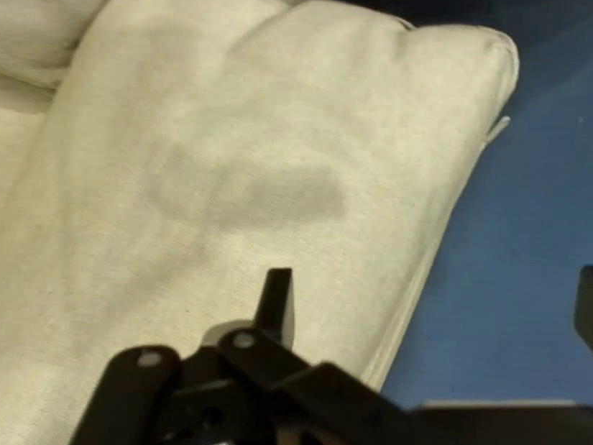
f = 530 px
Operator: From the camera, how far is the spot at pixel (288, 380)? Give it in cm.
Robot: 9.5 centimeters
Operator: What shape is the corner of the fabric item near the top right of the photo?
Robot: The corner is rounded.
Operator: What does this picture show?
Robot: A black gripper is held over a cream-colored, cushion-like fabric item with a faint grayish mark, lying next to a plain blue surface.
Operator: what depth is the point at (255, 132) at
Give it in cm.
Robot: 37.9 centimeters
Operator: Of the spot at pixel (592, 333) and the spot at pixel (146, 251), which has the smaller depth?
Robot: the spot at pixel (592, 333)
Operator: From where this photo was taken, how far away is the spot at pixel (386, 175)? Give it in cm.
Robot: 37.4 centimeters
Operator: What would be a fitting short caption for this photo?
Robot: Gripper above pale fabric
